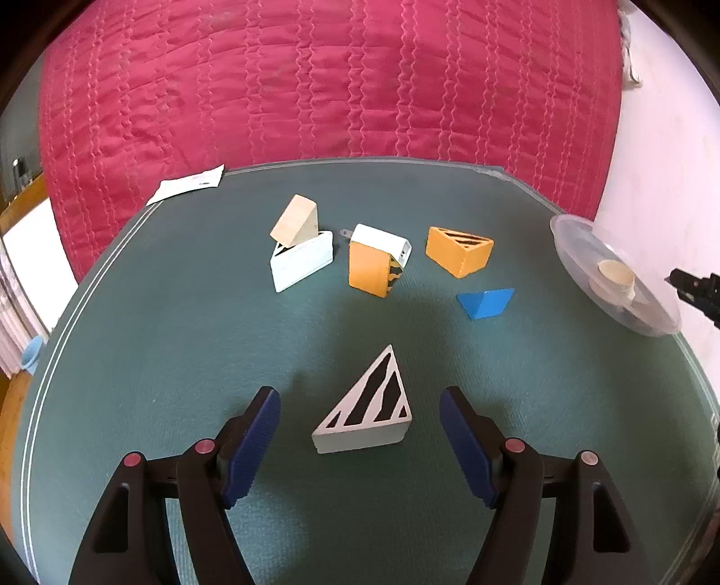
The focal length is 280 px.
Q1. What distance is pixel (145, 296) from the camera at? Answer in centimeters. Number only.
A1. 19.7

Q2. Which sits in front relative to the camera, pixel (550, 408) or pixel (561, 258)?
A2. pixel (550, 408)

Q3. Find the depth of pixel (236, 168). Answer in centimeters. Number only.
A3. 45.7

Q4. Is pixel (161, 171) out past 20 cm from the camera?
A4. yes

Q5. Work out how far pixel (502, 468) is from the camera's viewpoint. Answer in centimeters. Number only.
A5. 6.4

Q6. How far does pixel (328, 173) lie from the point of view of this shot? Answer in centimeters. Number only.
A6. 41.5

